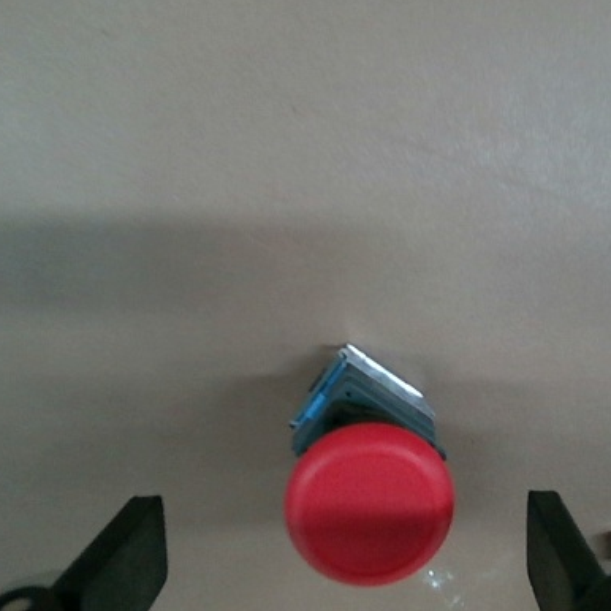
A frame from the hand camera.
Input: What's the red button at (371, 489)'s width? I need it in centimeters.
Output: 3.7
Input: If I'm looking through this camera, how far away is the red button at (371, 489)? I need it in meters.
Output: 0.136
